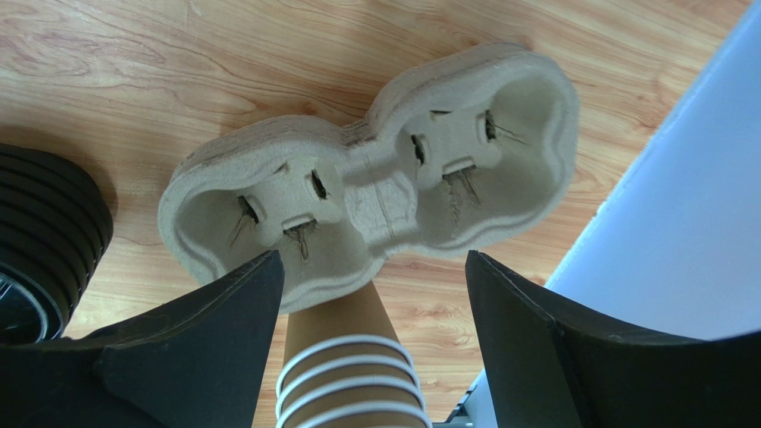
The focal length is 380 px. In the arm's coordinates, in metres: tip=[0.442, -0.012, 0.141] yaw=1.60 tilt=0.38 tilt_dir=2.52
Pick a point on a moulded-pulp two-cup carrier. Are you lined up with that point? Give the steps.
Moulded-pulp two-cup carrier: pixel (374, 188)
Going straight down, the gripper lands at: (351, 193)
Gap right in the image ≈ 0.012 m
Gap up in the image ≈ 0.002 m
Image right, in the arm's axes = (cos(yaw), sin(yaw)) = (cos(1.60), sin(1.60)) = (-0.029, 1.000)
Image up, in the arm's axes = (-sin(yaw), cos(yaw)) = (-1.000, -0.029)
Move = gap right × image right + gap up × image up = 0.012 × (-0.029, 1.000) + 0.002 × (-1.000, -0.029) = (-0.002, 0.012) m
Target = tip + move = (0.442, -0.012) + (-0.002, 0.012) = (0.440, 0.000) m
Length of the move = √((-0.002)² + 0.012²) = 0.012 m
Lined up (within 0.02 m)? 0.012 < 0.02, so yes
